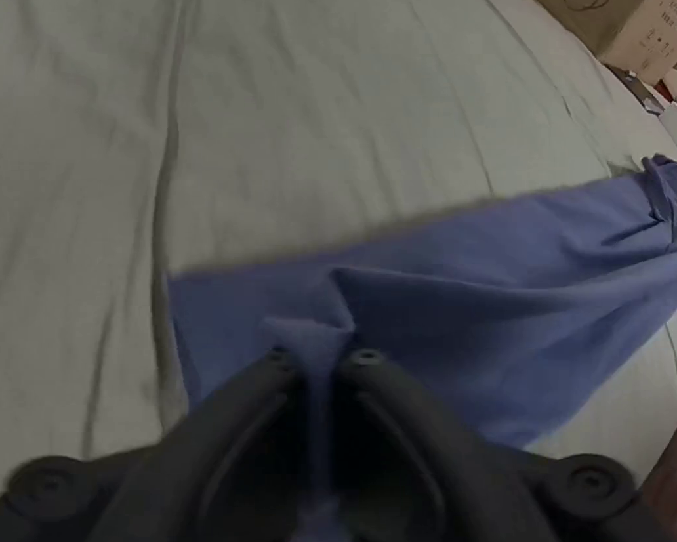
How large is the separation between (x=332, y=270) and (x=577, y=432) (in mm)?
207

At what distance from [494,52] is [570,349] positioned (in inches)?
15.69

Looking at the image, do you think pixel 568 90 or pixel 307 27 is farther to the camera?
pixel 568 90

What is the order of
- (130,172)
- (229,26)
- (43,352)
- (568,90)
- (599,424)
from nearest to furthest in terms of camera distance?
(43,352), (130,172), (599,424), (229,26), (568,90)

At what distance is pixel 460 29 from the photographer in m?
0.414

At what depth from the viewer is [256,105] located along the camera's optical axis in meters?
0.240

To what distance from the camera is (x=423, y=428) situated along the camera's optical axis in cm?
7.1

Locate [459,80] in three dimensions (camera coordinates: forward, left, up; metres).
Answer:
(0.345, -0.132, 0.195)

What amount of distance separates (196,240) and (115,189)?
5.8 centimetres

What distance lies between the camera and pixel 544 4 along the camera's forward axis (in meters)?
0.726

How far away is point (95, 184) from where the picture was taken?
7.06 inches

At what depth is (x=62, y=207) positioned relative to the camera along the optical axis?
16.7 centimetres

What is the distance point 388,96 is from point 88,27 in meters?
0.272

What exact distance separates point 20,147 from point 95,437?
0.176m

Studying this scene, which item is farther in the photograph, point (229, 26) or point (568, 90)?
point (568, 90)

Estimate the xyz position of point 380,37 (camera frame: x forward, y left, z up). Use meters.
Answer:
(0.333, -0.047, 0.240)

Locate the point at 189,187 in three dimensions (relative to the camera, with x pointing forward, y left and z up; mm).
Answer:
(200, 86, 46)

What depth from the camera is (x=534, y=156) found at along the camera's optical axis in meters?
0.332

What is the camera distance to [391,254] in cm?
22.3

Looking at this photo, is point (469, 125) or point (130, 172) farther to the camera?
point (469, 125)

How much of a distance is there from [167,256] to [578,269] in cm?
29.5

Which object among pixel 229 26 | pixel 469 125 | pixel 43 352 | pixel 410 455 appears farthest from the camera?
pixel 469 125

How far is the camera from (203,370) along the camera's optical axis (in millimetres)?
164
